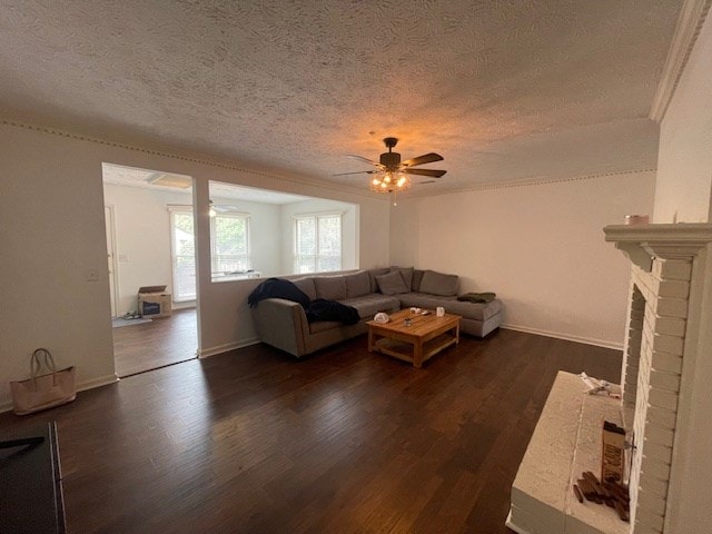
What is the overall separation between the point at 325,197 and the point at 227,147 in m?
2.01

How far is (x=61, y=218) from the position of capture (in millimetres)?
2668

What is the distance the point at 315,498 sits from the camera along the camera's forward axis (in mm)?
1645

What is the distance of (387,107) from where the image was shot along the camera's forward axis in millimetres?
2203

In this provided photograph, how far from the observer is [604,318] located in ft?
13.2

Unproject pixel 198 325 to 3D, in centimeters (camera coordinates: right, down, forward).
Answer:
(-196, 73, 365)

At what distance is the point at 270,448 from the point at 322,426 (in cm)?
41

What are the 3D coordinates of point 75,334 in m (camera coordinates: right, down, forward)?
(-2.67, 0.64, 2.79)

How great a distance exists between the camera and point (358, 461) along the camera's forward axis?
1.93 metres

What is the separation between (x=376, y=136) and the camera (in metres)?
2.79

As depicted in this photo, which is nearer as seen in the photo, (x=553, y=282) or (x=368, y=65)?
(x=368, y=65)

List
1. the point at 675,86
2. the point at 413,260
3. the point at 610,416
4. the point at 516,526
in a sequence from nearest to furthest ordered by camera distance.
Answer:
the point at 516,526 < the point at 675,86 < the point at 610,416 < the point at 413,260

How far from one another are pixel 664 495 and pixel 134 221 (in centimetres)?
722

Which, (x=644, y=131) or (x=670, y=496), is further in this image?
(x=644, y=131)

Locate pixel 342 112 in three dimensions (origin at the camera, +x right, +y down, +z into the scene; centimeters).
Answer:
(-11, -121, 230)

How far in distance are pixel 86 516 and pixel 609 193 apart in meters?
5.84

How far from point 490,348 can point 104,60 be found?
14.9 ft

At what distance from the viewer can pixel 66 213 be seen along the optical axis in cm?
269

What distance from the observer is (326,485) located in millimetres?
1735

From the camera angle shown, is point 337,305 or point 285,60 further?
point 337,305

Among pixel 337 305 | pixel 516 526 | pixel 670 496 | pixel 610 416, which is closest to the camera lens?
pixel 670 496

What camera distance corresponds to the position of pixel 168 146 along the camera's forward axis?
3.17 metres

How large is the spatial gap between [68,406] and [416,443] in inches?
117
